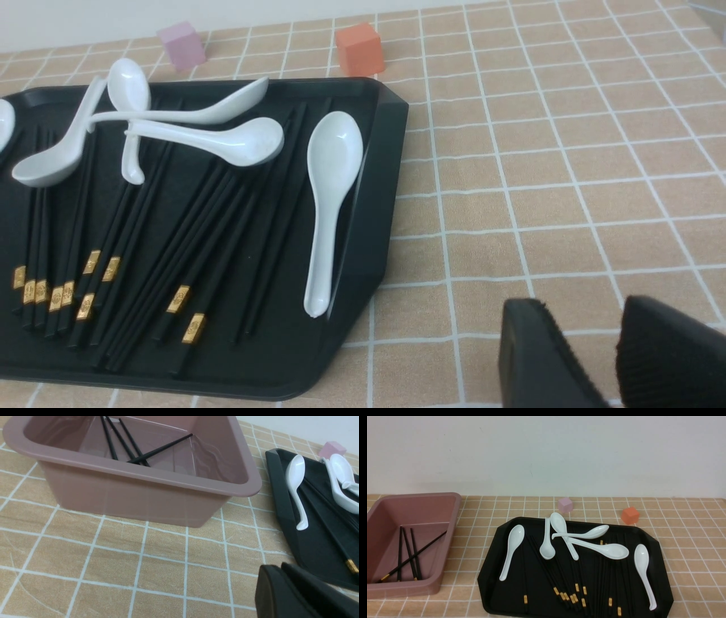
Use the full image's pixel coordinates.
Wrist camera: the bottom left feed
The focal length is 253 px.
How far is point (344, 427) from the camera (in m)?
0.58
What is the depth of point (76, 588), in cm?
21.6
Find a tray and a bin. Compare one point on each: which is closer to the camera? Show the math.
Tray: pixel (280, 500), depth ~ 34.3 cm
Bin: pixel (140, 475), depth ~ 20.3 cm
Comparison: 20.3 < 34.3
Closer to the camera: bin
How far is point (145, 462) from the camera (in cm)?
36.1
